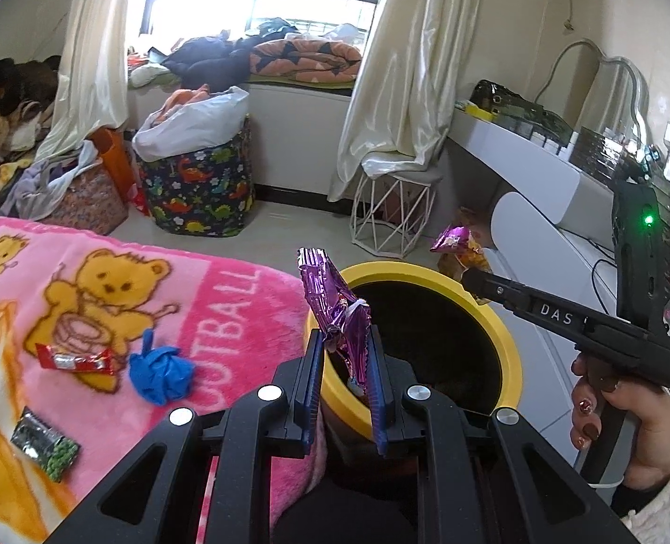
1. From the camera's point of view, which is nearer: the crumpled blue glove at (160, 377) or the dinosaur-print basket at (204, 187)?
Should be the crumpled blue glove.
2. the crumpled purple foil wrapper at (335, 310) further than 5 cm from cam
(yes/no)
Yes.
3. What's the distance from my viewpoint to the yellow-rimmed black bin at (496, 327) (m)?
Its depth is about 0.349 m.
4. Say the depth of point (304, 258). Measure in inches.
It's 5.3 in away.
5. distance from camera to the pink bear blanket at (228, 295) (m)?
0.336 m from the camera.
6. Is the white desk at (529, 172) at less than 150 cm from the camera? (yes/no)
Yes.
